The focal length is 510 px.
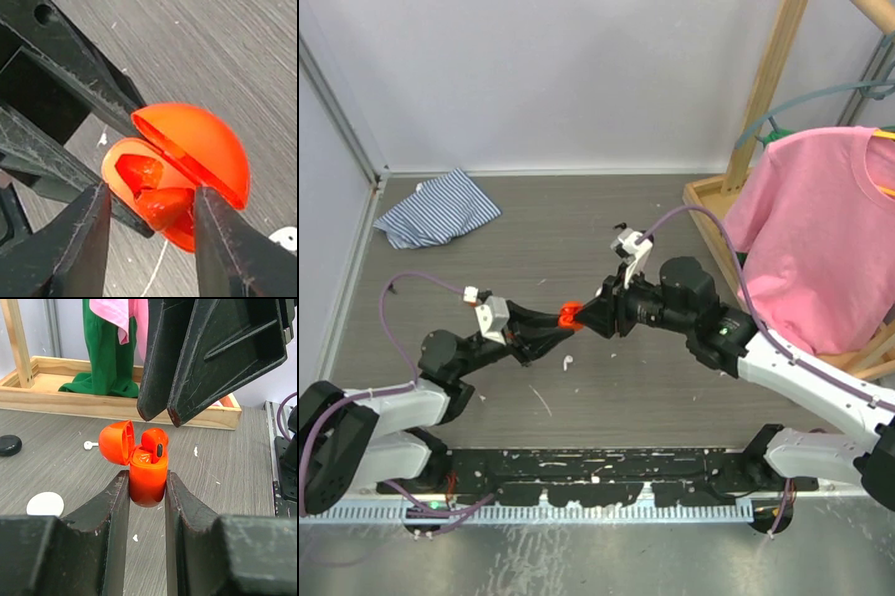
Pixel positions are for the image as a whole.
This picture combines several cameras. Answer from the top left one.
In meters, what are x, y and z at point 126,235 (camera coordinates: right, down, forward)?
(-0.018, 0.070, 0.413)

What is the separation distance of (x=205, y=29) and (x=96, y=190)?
336mm

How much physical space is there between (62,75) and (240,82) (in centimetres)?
25.1

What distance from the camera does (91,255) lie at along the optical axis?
108mm

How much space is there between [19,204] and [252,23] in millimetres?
265

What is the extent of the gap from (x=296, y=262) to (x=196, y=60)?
367 millimetres

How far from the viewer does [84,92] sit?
7.38 inches

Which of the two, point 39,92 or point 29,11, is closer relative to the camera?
point 29,11

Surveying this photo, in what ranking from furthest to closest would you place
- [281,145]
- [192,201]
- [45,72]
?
[281,145]
[45,72]
[192,201]

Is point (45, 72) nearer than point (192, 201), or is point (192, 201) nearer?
point (192, 201)

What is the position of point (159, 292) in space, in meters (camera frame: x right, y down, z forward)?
(0.008, 0.107, 0.384)

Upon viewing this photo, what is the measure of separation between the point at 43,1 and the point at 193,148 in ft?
0.273

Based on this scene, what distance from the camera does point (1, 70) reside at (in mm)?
212

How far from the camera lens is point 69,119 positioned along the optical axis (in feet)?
0.788

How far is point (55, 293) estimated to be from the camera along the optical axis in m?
0.075

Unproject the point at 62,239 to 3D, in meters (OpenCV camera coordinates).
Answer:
(-0.017, 0.018, 0.101)

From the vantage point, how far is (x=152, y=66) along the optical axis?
46.1cm

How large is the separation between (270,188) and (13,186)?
0.806 feet

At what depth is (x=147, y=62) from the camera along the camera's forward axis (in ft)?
1.525

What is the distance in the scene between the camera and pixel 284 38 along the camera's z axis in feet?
1.345

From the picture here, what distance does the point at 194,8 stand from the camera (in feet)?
1.517

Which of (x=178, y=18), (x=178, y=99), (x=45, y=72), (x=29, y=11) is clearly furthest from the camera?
(x=178, y=18)

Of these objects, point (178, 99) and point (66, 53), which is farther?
point (178, 99)
